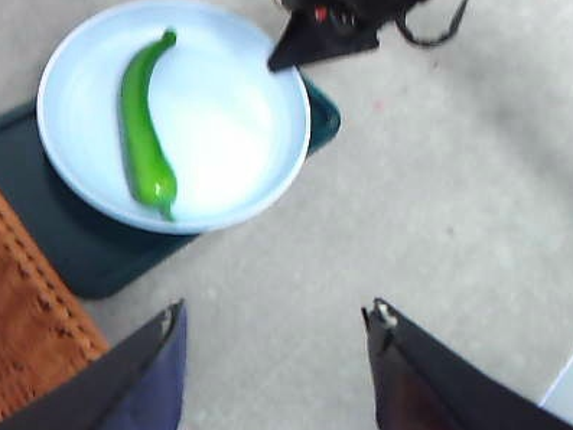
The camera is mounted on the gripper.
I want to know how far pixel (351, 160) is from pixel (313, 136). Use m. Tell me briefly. 0.038m
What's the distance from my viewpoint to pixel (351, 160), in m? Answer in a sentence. Its depth is about 0.549m.
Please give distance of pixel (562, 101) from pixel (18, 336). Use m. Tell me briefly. About 0.531m, straight-line.
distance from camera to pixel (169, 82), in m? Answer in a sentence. I'd estimate 0.540m.
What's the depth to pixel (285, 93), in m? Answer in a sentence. Its depth is about 0.541m.
